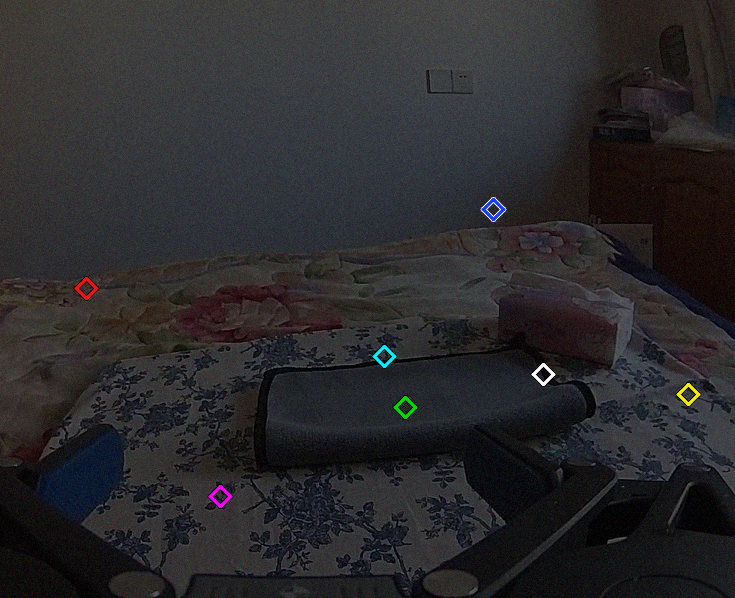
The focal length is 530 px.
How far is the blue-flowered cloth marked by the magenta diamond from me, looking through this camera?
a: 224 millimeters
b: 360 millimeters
b
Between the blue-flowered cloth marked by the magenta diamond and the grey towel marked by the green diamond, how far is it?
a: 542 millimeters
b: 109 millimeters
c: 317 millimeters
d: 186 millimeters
d
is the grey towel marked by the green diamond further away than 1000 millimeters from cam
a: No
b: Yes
a
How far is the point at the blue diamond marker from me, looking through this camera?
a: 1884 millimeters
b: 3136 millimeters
a
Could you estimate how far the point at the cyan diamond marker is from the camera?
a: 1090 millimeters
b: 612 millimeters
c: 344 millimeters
b
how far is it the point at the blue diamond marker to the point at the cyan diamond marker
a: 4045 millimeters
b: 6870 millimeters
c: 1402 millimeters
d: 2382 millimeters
c
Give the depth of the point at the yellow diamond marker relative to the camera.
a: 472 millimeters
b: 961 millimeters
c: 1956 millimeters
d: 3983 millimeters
a
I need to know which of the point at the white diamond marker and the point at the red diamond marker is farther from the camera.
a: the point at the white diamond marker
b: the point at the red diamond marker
b
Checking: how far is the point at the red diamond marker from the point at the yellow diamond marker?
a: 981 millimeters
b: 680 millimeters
a
